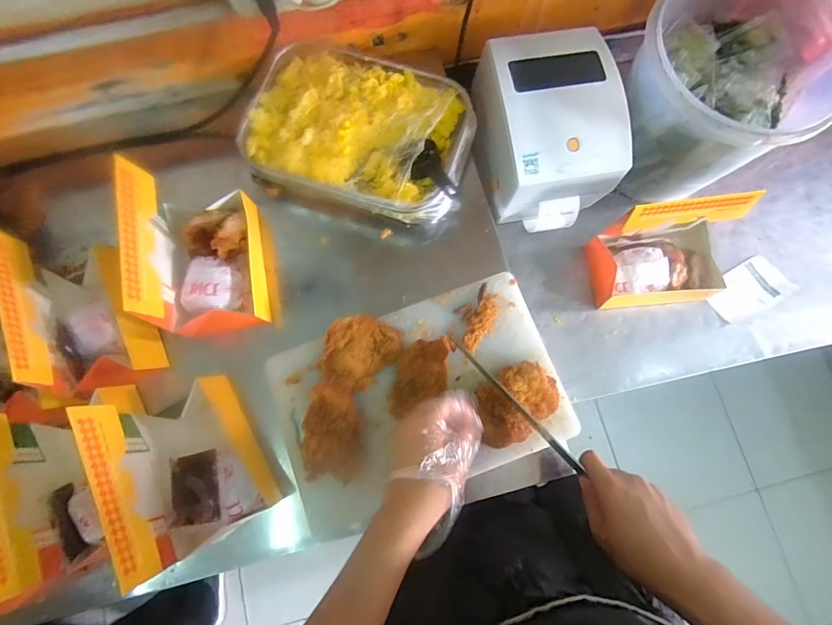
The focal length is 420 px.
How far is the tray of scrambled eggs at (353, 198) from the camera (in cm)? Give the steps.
Opposite edges: (249, 102), (468, 162)
True span ≈ 32.0 cm
Span in the image = √((468 - 249)² + (162 - 102)²) = 227 px
Distance = focal length · true span / span in the image = 420 · 32.0 / 227 = 59.2 cm
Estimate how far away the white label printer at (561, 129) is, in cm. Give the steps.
Opposite edges: (551, 32), (551, 230)
True span ≈ 29.0 cm
Span in the image = 230 - 32 = 198 px
Distance = focal length · true span / span in the image = 420 · 29.0 / 198 = 61.5 cm
